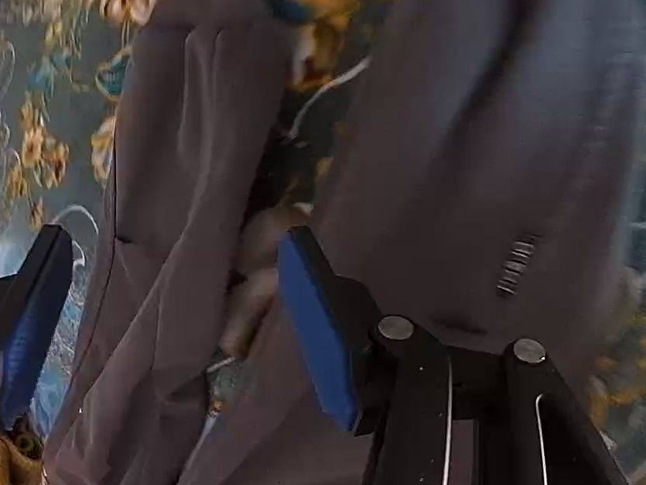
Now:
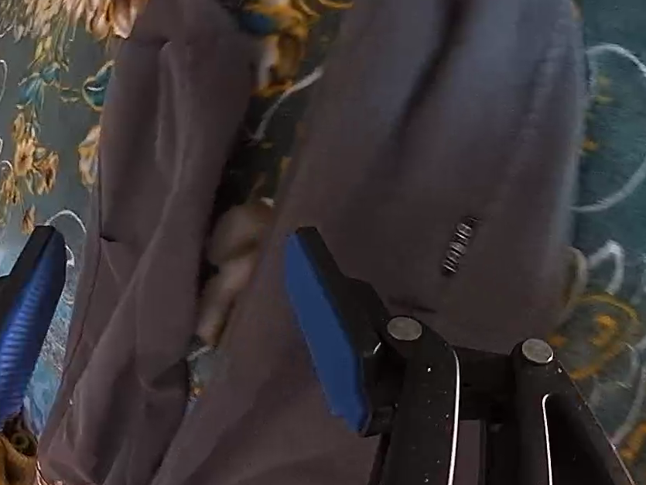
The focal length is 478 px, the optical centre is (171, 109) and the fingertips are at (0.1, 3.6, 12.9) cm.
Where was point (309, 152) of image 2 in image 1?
[355, 153]
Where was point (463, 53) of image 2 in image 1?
[530, 52]
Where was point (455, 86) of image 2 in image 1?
[520, 89]
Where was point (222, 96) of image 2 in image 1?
[255, 88]
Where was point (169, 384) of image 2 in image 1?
[189, 396]
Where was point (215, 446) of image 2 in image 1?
[242, 462]
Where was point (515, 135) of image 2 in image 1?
[580, 146]
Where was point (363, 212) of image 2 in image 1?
[413, 224]
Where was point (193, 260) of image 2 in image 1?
[223, 267]
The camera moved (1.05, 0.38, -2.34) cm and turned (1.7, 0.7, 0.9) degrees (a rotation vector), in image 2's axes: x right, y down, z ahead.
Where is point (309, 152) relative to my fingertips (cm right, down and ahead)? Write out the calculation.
Same point in image 1: (355, 153)
Lens distortion: too large to triangulate
Depth ≈ 20.0 cm
Right of the camera ≈ 6.0 cm
Down from the camera ≈ 1.8 cm
From the fingertips = (right, down, depth) - fingertips = (6.0, 1.8, 20.0) - (0.1, 3.6, 12.9) = (5.9, -1.8, 7.1) cm
Between the fingers? no
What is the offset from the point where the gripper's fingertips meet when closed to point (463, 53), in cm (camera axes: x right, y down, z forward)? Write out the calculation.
Same point in image 1: (530, 52)
Lens distortion: too large to triangulate
Depth ≈ 15.5 cm
Right of the camera ≈ 11.0 cm
Down from the camera ≈ -2.1 cm
From the fingertips = (right, down, depth) - fingertips = (11.0, -2.1, 15.5) - (0.1, 3.6, 12.9) = (10.9, -5.7, 2.6) cm
Between the fingers? no
